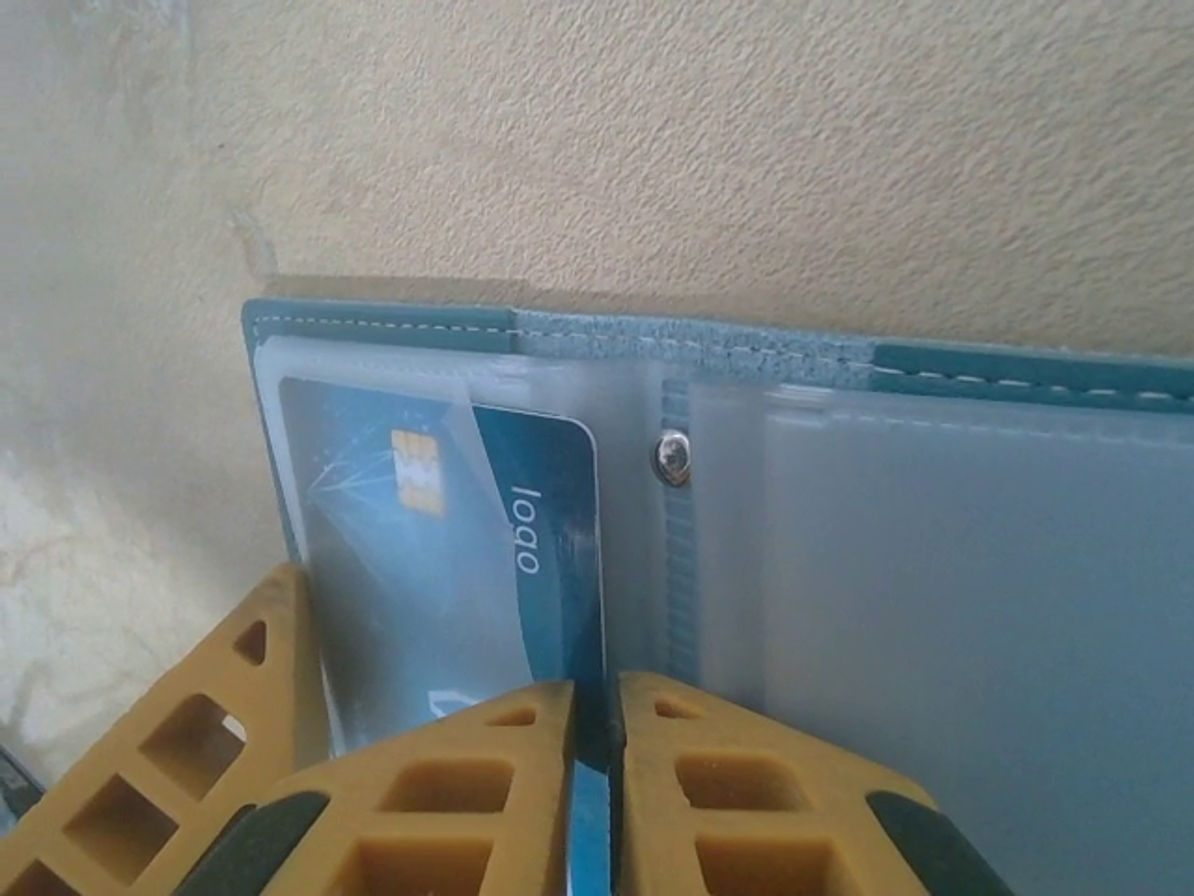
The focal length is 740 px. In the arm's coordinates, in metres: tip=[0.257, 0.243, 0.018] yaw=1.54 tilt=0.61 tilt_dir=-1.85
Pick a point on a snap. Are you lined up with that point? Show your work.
Snap: pixel (670, 454)
Going straight down, the gripper lands at: (598, 708)
Offset right in the image ≈ 0.009 m
Offset up in the image ≈ 0.036 m
Image right, in the arm's axes = (cos(yaw), sin(yaw)) = (cos(1.54), sin(1.54)) = (0.031, 1.000)
Image up, in the arm's axes = (-sin(yaw), cos(yaw)) = (-1.000, 0.031)
Move = offset right × image right + offset up × image up = 0.009 × (0.031, 1.000) + 0.036 × (-1.000, 0.031) = (-0.036, 0.010) m
Target = tip + move = (0.257, 0.243) + (-0.036, 0.010) = (0.221, 0.253) m
Length of the move = √((-0.036)² + 0.010²) = 0.037 m
Lined up (within 0.02 m)? 0.037 ≥ 0.02, so no
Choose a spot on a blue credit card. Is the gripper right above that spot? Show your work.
Blue credit card: pixel (532, 542)
Going straight down, the gripper lands at: (598, 708)
Offset right in the image ≈ -0.008 m
Offset up in the image ≈ 0.023 m
Image right, in the arm's axes = (cos(yaw), sin(yaw)) = (cos(1.54), sin(1.54)) = (0.031, 1.000)
Image up, in the arm's axes = (-sin(yaw), cos(yaw)) = (-1.000, 0.031)
Move = offset right × image right + offset up × image up = -0.008 × (0.031, 1.000) + 0.023 × (-1.000, 0.031) = (-0.023, -0.007) m
Target = tip + move = (0.257, 0.243) + (-0.023, -0.007) = (0.234, 0.236) m
Length of the move = √((-0.023)² + (-0.007)²) = 0.024 m
Lined up (within 0.02 m)? 0.024 ≥ 0.02, so no
